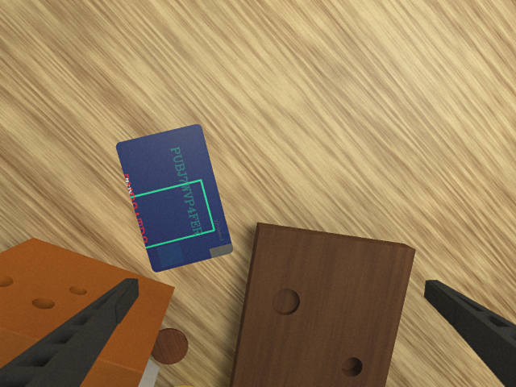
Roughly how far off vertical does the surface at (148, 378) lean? 0°.
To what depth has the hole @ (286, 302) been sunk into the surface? 4 mm.
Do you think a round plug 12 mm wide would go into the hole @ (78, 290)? No.
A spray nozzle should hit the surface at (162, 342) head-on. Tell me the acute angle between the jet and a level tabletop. 90°.
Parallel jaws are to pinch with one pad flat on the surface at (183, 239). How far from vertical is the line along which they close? 0°.
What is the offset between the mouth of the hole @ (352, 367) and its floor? 8 mm.
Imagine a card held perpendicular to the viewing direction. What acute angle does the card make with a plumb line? 81°.
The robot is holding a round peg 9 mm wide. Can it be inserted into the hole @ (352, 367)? Yes.
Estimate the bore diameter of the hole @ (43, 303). 9 mm.
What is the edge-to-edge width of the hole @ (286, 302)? 18 mm.
